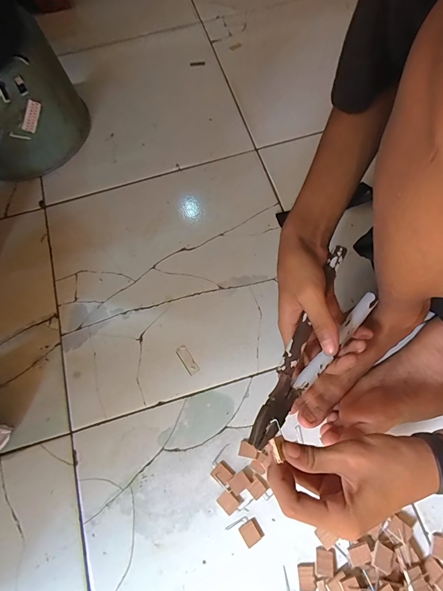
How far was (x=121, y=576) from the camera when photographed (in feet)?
1.291

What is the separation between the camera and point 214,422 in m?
0.460

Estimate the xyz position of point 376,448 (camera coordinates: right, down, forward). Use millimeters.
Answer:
(126, 125, 268)

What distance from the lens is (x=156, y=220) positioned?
610 millimetres

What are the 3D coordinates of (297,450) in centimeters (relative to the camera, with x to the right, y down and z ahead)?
(6.6, 13.5, 28.8)

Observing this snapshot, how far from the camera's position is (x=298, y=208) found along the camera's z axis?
37.5 centimetres

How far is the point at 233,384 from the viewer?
480 mm

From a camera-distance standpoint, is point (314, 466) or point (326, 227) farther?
point (326, 227)

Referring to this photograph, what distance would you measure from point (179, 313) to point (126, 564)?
327 millimetres

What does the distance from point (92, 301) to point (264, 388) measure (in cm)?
30.1

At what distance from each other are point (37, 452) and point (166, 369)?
20.2 centimetres

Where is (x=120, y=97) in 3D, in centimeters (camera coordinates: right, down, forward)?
(-20.9, -40.8, 74.5)

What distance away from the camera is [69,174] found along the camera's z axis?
0.661m

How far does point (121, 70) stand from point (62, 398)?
27.54 inches

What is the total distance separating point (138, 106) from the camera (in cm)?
72.9

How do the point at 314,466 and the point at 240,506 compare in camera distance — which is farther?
the point at 240,506

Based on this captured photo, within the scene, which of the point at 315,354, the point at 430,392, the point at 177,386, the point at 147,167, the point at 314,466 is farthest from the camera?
the point at 147,167

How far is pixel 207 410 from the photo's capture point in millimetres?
467

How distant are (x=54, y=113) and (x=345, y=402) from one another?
2.155ft

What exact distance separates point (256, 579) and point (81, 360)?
36.6 cm

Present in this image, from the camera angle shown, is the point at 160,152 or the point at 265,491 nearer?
the point at 265,491

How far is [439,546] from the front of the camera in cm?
38.1

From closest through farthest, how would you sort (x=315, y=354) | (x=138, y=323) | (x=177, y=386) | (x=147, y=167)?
1. (x=315, y=354)
2. (x=177, y=386)
3. (x=138, y=323)
4. (x=147, y=167)
